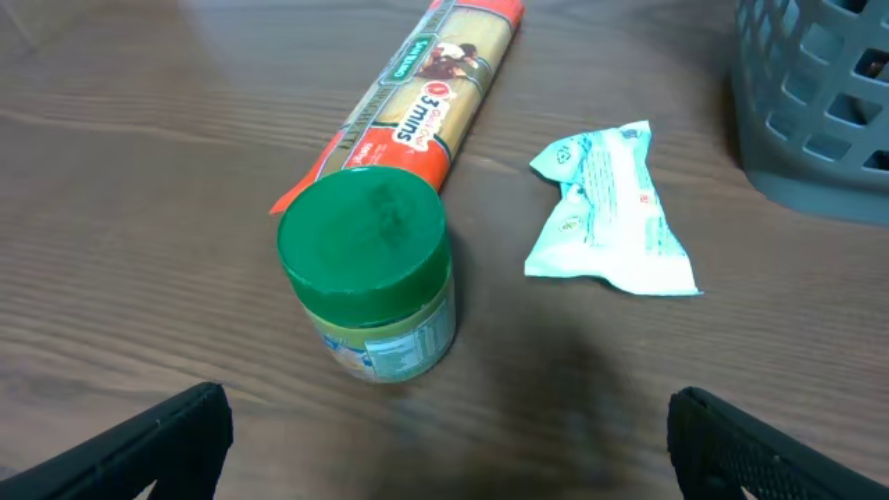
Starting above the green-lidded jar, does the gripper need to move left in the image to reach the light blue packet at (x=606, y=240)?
no
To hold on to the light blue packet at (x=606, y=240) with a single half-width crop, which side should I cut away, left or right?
left
